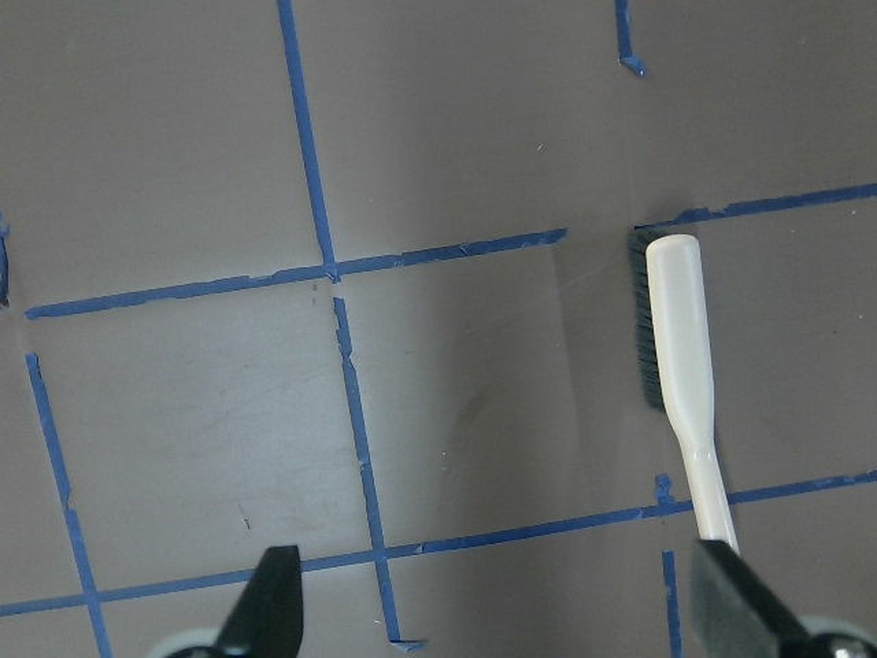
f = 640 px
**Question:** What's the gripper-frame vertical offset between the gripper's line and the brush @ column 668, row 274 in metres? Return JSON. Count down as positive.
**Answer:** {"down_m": -0.064}

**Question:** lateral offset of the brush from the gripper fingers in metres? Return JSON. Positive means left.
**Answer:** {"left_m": -0.146}

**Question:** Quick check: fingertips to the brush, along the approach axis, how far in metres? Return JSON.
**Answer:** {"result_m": 0.304}

